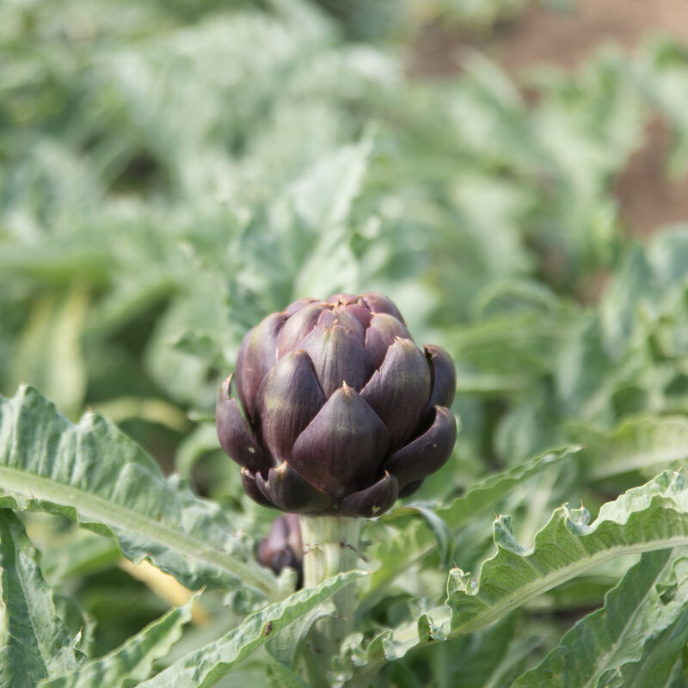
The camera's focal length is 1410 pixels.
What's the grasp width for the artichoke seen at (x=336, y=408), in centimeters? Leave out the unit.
8.8
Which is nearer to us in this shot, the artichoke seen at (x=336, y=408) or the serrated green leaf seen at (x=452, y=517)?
artichoke
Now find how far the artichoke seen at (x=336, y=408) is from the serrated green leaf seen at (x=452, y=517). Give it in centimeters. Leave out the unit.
11.1
